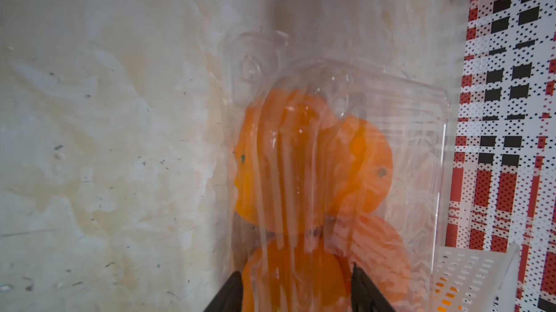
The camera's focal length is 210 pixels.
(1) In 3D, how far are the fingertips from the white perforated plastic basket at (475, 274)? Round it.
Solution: 0.25 metres
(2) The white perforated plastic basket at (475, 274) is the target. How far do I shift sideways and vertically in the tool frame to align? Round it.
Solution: right by 0.20 metres; down by 0.11 metres
